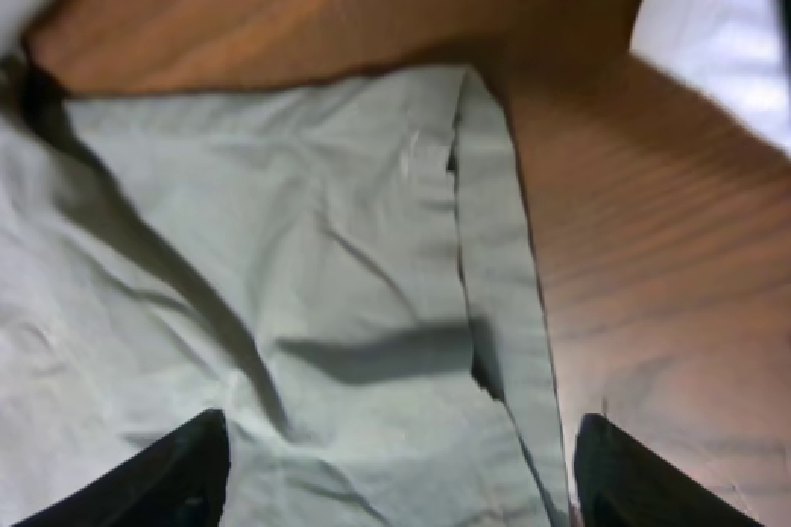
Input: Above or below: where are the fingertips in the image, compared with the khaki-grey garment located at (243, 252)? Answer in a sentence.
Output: In the image, the fingertips are below the khaki-grey garment located at (243, 252).
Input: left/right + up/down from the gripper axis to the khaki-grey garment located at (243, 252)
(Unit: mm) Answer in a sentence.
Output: The in-plane displacement from the gripper axis to the khaki-grey garment located at (243, 252) amounts to 80 millimetres to the left and 22 millimetres down.
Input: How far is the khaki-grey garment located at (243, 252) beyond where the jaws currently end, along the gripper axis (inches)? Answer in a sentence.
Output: The approach depth from the fingertips to the khaki-grey garment located at (243, 252) is about 6.1 inches.
